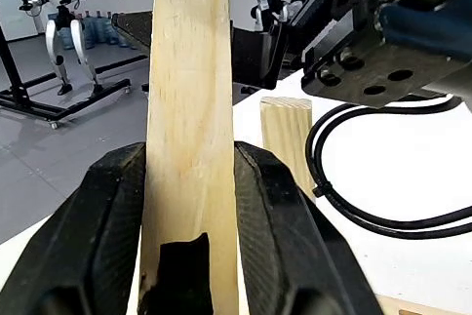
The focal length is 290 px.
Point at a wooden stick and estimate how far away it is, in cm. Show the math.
Location: (190, 182)
Endpoints: (148, 114), (231, 112)
Size in the image = sqrt((231 - 148)^2 + (114 - 112)^2) = 83 px
Actual size: about 2.8 cm
Distance = focal length * actual size / size in the image = 290 * 2.8 / 83 = 9.8 cm
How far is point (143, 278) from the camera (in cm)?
8.2
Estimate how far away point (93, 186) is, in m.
0.070
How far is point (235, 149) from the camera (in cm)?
9.1
